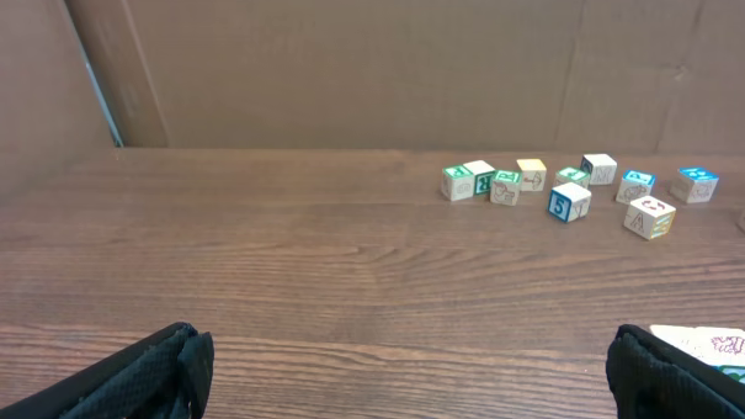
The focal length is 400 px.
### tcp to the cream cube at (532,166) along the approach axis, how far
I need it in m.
0.381m

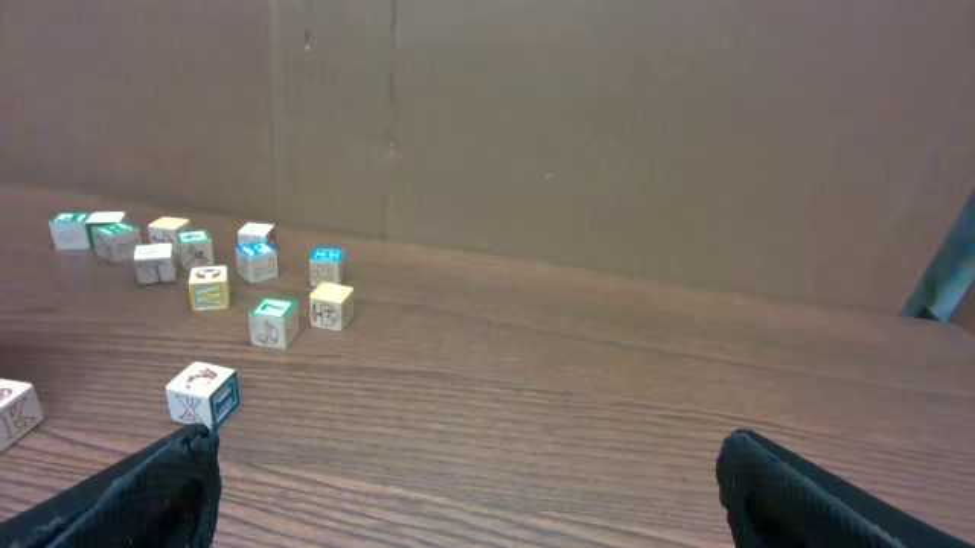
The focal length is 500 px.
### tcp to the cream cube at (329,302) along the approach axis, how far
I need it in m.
0.309m

